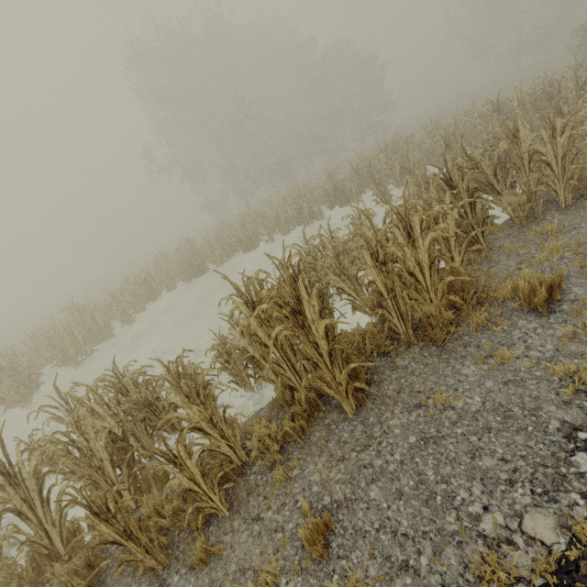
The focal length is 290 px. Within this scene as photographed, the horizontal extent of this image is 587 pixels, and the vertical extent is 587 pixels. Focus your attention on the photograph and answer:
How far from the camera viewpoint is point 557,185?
5281mm

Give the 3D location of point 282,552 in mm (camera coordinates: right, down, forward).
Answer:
(-98, 2226, 2521)

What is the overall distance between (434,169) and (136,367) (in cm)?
1534

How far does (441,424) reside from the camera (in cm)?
289

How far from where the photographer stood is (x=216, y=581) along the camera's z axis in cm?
255

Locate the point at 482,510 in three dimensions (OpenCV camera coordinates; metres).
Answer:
(1.41, 1.62, 2.19)

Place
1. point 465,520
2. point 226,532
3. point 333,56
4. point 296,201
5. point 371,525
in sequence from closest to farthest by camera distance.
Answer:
point 465,520 < point 371,525 < point 226,532 < point 296,201 < point 333,56

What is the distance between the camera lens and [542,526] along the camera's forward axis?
6.43ft

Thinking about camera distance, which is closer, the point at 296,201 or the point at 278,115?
the point at 296,201

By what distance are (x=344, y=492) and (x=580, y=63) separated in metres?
17.1

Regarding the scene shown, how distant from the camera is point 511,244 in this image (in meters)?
4.90

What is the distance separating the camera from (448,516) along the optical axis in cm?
224

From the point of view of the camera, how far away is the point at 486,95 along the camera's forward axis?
29203 millimetres

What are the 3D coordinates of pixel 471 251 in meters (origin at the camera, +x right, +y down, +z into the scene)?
(3.37, -0.79, 5.54)

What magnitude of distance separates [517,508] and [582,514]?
1.17 feet

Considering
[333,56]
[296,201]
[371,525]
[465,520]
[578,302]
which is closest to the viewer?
[465,520]

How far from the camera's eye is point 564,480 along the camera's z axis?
212 centimetres

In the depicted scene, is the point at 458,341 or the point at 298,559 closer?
the point at 298,559

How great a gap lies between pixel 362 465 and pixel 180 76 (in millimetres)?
31238

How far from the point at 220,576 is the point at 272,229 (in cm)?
1575

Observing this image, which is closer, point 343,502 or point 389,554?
point 389,554

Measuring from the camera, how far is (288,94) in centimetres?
3228
